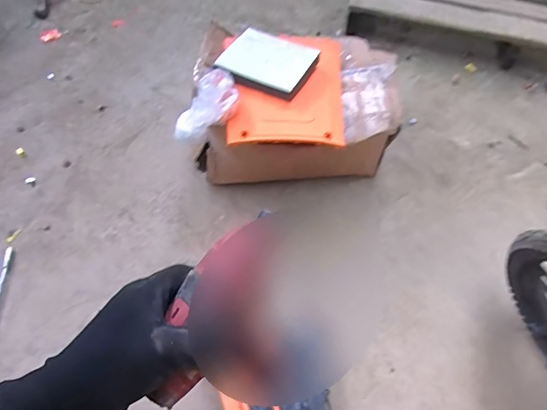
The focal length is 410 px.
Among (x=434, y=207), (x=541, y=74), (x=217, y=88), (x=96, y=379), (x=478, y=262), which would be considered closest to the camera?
(x=96, y=379)

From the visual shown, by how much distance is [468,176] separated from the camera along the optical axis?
1.130 metres

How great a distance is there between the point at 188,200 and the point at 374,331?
0.544m

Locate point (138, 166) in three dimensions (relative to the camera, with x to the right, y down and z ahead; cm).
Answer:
(-34.6, -10.0, 106.0)

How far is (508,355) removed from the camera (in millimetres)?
827

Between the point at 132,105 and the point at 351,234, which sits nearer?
the point at 351,234

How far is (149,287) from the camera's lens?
0.309 m

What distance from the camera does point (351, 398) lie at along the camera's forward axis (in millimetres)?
764

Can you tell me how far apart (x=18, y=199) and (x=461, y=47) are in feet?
4.712

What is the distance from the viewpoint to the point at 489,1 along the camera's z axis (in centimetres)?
144.7

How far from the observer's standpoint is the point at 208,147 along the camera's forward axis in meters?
0.971

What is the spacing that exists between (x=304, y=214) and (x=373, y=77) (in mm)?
364

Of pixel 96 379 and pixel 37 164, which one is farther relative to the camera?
pixel 37 164

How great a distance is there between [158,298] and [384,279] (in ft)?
2.327

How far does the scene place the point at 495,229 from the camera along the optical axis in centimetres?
101.8

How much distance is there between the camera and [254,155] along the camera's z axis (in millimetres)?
958

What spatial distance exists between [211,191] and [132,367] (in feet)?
2.599

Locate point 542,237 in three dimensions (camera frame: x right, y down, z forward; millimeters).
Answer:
(434, 53, 669)

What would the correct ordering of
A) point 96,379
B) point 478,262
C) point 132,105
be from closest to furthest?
1. point 96,379
2. point 478,262
3. point 132,105

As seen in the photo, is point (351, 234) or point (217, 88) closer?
point (217, 88)

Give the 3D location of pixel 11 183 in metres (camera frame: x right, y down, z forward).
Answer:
(-0.636, -0.052, 1.006)

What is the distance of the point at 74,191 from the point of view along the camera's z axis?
991mm

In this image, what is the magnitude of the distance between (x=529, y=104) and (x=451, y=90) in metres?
0.240
